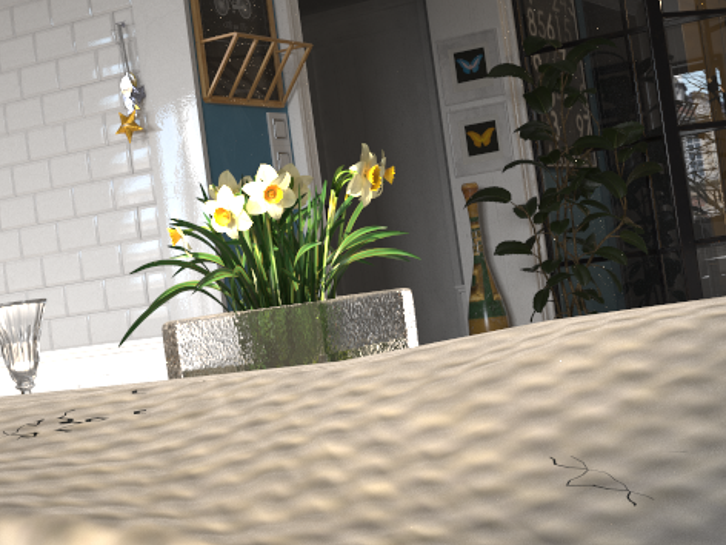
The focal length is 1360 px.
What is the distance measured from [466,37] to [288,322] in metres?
5.90

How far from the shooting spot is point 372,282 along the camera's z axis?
26.5 feet

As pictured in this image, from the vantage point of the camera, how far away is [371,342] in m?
1.58

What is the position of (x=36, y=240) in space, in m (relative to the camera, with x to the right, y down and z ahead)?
(-1.23, -0.12, 5.29)

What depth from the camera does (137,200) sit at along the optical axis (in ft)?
16.5

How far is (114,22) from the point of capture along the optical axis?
16.5ft

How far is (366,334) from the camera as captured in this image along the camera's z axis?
5.15 feet

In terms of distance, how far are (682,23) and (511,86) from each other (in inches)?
41.8

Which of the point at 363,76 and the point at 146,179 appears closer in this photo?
the point at 146,179

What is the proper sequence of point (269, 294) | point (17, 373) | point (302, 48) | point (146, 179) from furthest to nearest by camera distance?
point (302, 48)
point (146, 179)
point (17, 373)
point (269, 294)

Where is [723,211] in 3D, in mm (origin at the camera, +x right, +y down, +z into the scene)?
(1743, -290, 6462)

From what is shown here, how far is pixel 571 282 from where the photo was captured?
21.3 ft

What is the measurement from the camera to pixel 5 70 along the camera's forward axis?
17.5 ft

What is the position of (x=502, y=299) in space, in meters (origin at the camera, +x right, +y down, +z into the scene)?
(0.72, 0.14, 7.04)

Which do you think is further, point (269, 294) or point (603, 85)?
point (603, 85)

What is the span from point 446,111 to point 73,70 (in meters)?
2.67

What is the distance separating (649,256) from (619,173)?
0.56 metres

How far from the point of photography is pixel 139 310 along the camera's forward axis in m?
5.06

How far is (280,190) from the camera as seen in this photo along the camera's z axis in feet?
5.00

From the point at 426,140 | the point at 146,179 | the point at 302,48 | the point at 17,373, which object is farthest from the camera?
the point at 426,140

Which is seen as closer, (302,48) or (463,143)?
(302,48)

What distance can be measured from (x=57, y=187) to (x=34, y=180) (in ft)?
0.37

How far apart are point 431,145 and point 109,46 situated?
304cm
